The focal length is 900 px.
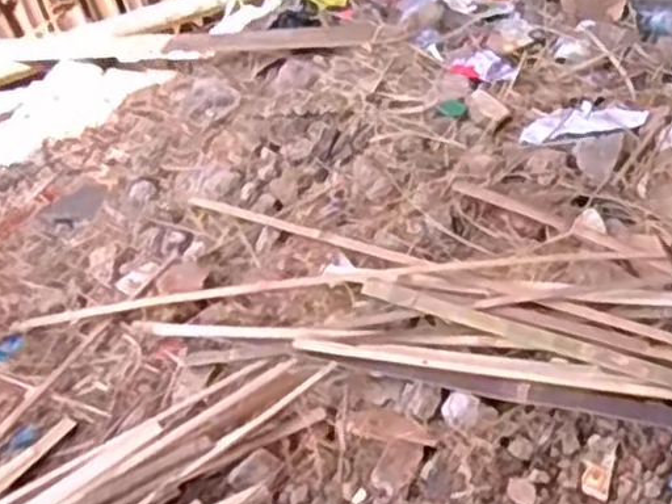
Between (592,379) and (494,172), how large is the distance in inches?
15.57

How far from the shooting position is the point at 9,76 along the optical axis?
1.595 metres

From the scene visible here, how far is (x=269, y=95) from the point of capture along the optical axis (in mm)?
1483

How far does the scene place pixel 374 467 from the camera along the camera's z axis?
98.5cm

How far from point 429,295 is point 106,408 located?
0.391 metres

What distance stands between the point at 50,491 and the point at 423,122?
2.236 feet

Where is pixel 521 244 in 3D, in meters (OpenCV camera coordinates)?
(0.236, -0.008, 1.127)

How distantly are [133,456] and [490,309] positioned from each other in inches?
15.89

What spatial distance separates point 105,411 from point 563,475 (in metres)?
0.537

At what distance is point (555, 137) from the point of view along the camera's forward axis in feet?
4.185

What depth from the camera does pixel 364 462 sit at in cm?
99.4

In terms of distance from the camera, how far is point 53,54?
1620 mm

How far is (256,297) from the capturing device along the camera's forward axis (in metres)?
1.175

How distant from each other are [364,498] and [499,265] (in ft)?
1.046

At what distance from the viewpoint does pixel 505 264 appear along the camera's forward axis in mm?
1109

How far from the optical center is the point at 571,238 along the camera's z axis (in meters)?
1.102

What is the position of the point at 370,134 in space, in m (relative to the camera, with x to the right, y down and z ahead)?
(0.057, -0.178, 1.377)

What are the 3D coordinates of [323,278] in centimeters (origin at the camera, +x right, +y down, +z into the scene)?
(-0.8, 3.2, 115.4)
